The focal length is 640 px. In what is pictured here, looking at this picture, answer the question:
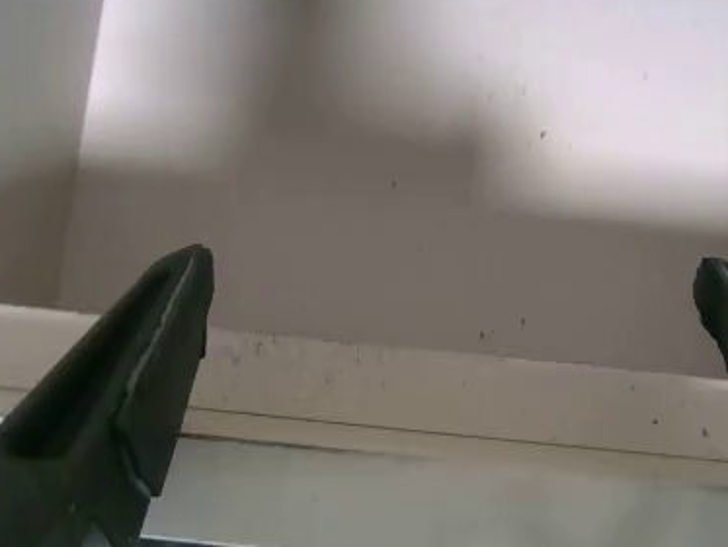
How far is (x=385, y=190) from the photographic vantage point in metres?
0.300

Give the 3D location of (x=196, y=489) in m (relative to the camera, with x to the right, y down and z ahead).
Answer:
(-0.033, 0.042, 0.126)

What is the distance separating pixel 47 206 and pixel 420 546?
223 mm

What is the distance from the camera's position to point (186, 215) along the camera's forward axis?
0.300 m

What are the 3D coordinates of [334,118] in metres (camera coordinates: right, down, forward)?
(-0.013, -0.073, 0.306)

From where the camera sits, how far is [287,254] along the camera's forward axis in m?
0.295

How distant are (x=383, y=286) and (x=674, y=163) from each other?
0.153 meters

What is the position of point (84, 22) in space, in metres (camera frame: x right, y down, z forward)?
(-0.124, -0.112, 0.299)

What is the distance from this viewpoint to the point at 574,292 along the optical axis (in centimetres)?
29.1

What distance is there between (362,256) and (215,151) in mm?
84

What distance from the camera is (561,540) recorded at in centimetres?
12.2

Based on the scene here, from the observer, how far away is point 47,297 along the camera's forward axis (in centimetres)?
28.0

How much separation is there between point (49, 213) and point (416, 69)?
0.577 ft

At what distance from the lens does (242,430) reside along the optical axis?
0.403ft

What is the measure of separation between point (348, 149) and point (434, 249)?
0.062 meters

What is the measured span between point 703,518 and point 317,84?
25.1 cm

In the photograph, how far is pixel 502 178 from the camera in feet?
0.985

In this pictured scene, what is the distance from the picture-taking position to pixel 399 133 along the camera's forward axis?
0.305 metres
